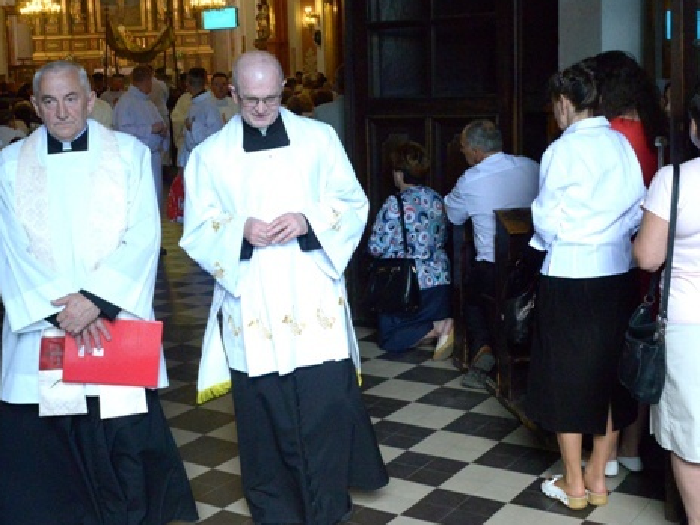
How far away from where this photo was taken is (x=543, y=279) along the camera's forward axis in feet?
13.5

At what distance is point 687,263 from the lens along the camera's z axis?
3470mm

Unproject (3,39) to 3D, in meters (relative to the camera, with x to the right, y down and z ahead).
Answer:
(-7.85, -5.05, 25.87)

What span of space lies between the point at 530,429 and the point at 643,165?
4.47 ft

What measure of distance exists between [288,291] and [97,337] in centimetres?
67

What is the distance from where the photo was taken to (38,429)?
12.9 feet

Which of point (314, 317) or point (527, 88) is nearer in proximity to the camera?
point (314, 317)

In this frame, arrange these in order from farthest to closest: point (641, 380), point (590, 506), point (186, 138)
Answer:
point (186, 138), point (590, 506), point (641, 380)

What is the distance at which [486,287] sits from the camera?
233 inches

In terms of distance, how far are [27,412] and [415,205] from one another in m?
2.95

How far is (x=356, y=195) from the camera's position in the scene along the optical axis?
13.5ft

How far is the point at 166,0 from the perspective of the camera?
27.6 m

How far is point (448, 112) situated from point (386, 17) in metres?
0.82

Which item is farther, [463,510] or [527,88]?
[527,88]

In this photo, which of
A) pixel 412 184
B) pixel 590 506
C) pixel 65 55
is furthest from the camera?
pixel 65 55

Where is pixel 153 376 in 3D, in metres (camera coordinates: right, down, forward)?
(-0.65, 0.38, 3.75)

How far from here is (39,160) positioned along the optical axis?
3731 millimetres

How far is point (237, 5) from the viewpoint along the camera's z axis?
27.2 metres

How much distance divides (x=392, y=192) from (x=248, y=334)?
333 cm

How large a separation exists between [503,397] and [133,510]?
85.6 inches

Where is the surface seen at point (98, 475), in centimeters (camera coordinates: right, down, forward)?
(-85, 73, 386)

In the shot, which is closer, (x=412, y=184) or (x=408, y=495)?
(x=408, y=495)

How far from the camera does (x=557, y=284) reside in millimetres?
4065
